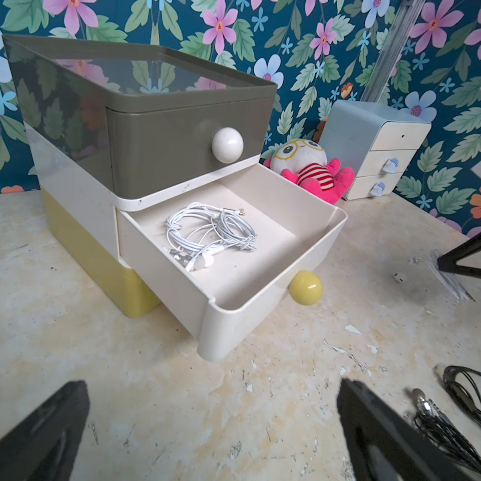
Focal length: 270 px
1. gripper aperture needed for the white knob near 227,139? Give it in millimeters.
28 millimeters
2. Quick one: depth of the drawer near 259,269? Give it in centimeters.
26.6 centimeters
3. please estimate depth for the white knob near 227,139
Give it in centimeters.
23.1 centimeters
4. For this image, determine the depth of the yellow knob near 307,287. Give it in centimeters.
22.1 centimeters
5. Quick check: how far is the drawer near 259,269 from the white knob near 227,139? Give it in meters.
0.118 meters
